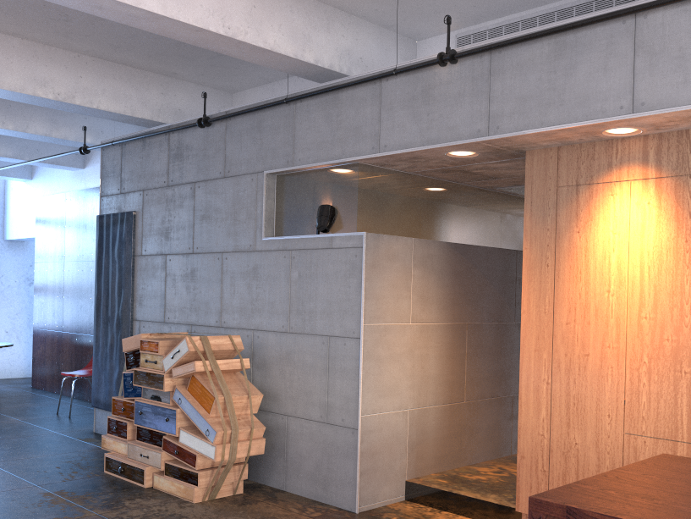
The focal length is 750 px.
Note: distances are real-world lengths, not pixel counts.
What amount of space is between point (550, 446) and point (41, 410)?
7.72 metres

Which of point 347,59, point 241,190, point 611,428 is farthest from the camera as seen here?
point 241,190

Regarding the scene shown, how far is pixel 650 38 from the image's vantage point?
4.15 metres

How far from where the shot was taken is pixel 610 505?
2.47 meters

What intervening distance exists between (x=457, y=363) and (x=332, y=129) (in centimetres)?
226

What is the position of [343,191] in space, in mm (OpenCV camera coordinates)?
(-11, -541, 6078)

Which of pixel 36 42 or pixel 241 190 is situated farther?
pixel 36 42

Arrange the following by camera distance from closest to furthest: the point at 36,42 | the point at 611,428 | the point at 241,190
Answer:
the point at 611,428 → the point at 241,190 → the point at 36,42

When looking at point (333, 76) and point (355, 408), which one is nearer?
point (355, 408)

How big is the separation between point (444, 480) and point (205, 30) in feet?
12.7

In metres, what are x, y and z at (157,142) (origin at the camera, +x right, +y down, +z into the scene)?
(-1.95, -1.21, 8.04)

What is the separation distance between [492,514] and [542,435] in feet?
2.59

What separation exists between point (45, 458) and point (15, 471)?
532 mm

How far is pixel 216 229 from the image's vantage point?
23.5 ft

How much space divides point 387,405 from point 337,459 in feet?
1.88

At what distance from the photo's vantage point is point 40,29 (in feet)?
23.1

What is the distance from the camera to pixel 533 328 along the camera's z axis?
5.15 metres

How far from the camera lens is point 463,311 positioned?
6.56m

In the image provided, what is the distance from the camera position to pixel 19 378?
45.6 feet

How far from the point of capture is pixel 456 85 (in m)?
5.15

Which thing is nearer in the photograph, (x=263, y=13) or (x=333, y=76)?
(x=263, y=13)

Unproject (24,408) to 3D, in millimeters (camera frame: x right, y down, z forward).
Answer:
(-4386, 2045, 10466)

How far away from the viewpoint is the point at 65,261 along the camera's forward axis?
471 inches
